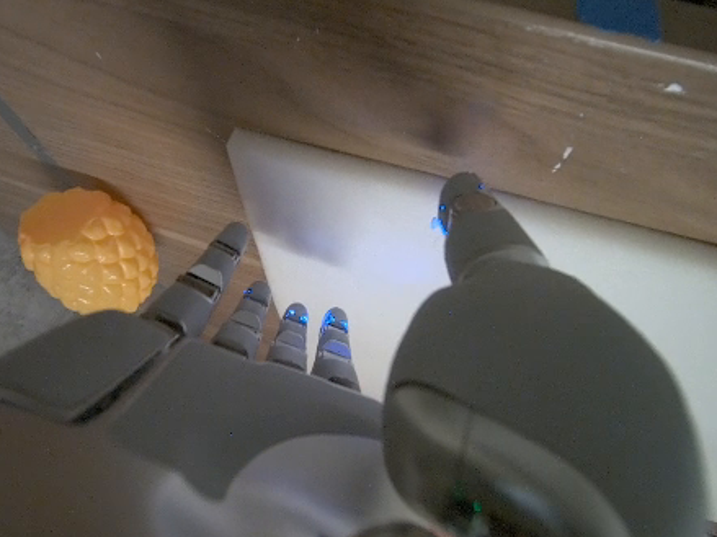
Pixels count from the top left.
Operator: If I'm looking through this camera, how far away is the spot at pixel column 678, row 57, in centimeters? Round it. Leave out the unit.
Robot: 11
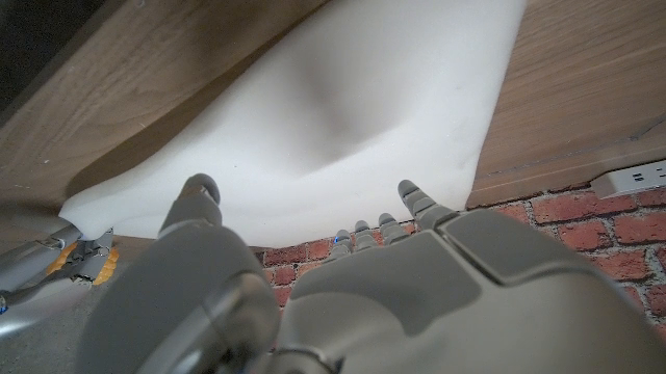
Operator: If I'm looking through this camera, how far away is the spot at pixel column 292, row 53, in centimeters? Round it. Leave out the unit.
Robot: 15
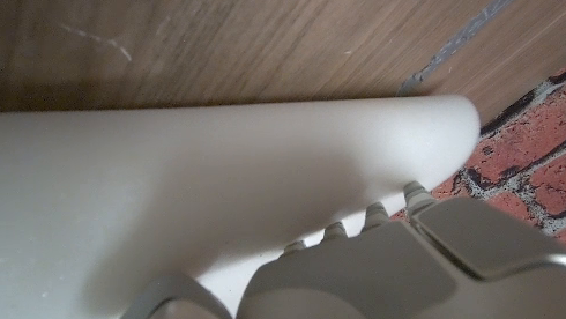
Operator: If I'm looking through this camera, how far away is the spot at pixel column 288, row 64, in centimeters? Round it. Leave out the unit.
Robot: 10
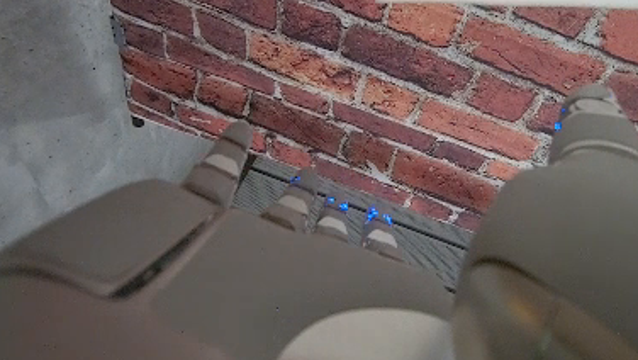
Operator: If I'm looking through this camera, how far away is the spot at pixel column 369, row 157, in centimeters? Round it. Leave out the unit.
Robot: 69
